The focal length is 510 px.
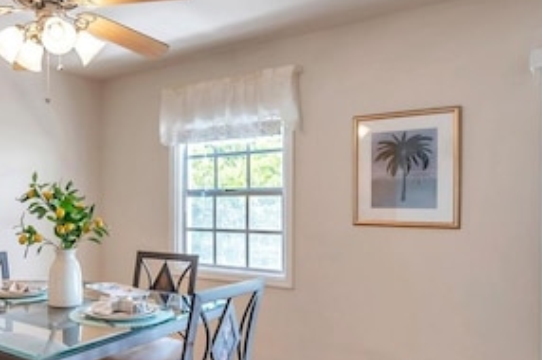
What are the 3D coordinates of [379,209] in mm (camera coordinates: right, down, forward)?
(592, 178, 3216)

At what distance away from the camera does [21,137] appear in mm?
3517

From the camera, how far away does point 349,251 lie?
3.29 meters

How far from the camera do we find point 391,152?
3.20 meters

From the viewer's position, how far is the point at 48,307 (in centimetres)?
198

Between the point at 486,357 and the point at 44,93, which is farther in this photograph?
the point at 44,93

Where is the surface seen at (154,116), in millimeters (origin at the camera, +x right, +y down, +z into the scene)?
(-953, -511, 4038)

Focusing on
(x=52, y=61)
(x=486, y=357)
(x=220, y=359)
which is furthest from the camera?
(x=52, y=61)

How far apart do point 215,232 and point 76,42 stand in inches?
84.3

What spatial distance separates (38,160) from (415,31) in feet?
8.75

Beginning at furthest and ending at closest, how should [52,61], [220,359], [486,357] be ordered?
[52,61] → [486,357] → [220,359]

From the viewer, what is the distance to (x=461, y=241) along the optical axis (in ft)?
9.93

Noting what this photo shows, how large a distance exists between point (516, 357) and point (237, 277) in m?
1.65

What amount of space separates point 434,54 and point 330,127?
2.23ft

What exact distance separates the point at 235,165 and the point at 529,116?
1.76 m

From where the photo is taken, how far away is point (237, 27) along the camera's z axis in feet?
10.6

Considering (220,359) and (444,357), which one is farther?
(444,357)

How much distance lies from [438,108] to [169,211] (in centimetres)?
198

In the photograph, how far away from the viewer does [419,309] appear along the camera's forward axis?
310 centimetres

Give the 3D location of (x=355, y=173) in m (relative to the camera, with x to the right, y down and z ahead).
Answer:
(0.47, -0.03, 3.29)

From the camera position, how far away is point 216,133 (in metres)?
3.71

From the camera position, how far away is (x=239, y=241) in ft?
12.3

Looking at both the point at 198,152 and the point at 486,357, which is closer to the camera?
the point at 486,357
